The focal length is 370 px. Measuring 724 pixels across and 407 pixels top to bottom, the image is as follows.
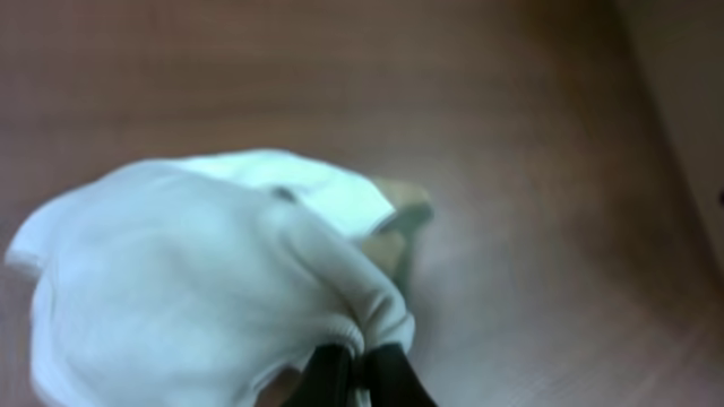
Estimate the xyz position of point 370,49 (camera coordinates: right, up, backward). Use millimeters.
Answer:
(7, 151, -357)

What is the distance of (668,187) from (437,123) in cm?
52.7

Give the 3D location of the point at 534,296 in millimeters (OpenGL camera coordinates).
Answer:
(185, -99, -393)

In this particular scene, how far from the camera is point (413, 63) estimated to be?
383 millimetres

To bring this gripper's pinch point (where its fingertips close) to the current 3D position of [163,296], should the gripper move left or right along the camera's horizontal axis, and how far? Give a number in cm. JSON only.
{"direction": "left", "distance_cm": 11.0}

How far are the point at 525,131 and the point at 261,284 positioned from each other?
377 millimetres

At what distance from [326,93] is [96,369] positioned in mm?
248

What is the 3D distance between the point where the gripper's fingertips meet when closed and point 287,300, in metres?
0.150

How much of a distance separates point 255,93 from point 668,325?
2.073ft

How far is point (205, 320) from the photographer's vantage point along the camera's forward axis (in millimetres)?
210

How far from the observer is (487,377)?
33.5cm

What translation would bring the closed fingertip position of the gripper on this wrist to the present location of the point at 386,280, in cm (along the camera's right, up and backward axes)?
(2.0, -2.8, -20.3)

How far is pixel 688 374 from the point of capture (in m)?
0.519

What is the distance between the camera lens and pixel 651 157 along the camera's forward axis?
630mm

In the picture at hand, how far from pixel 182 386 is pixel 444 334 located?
210 millimetres

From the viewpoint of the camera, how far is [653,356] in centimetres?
48.5

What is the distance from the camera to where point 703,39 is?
2.079 feet

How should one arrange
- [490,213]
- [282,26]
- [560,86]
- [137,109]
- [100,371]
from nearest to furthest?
[100,371] → [137,109] → [282,26] → [490,213] → [560,86]

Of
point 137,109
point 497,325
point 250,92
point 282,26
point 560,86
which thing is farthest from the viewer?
point 560,86

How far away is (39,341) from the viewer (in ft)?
0.590

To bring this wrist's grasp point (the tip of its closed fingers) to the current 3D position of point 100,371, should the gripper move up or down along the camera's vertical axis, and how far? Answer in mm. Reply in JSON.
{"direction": "down", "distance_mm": 51}

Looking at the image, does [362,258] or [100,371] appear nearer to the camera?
[100,371]

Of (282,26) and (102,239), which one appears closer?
(102,239)

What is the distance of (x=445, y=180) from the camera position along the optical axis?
366 millimetres

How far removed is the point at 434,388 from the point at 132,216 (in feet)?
0.850

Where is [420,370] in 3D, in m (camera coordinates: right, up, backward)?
(0.047, -0.136, -0.301)

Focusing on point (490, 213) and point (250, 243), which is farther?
point (490, 213)
